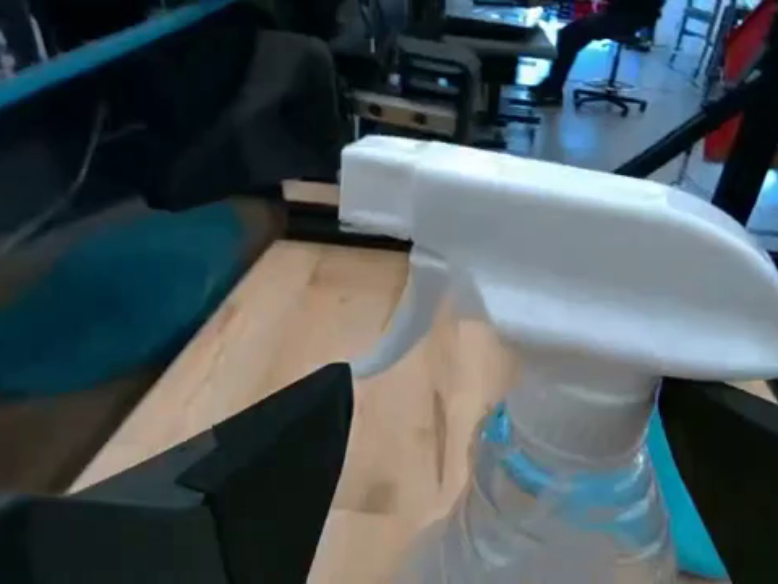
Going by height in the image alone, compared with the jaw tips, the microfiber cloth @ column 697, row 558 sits lower.
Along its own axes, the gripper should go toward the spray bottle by 0.017 meters to the right and 0.027 meters up.
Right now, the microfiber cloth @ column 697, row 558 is 0.293 meters from the gripper tips.
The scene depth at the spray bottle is 0.089 meters.
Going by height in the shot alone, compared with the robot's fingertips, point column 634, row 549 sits lower.
